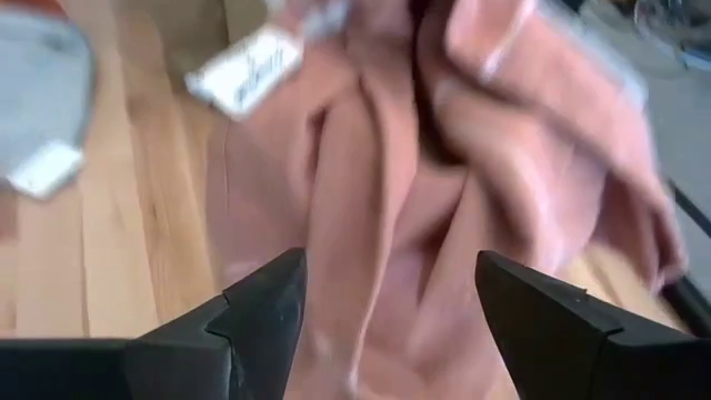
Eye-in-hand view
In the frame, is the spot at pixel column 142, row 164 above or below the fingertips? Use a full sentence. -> In the frame, the spot at pixel column 142, row 164 is above the fingertips.
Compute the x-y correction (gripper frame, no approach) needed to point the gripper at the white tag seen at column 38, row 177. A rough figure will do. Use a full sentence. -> In the tool frame, pointing the fingers straight at the white tag seen at column 38, row 177 calls for a shift of 28 cm left and 3 cm down.
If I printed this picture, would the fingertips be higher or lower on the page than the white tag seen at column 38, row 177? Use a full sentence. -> The fingertips are lower in the picture.
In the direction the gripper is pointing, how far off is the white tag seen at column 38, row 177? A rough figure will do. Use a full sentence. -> In the pointing direction, the distance still to close between the jaws and the white tag seen at column 38, row 177 is 19 cm.
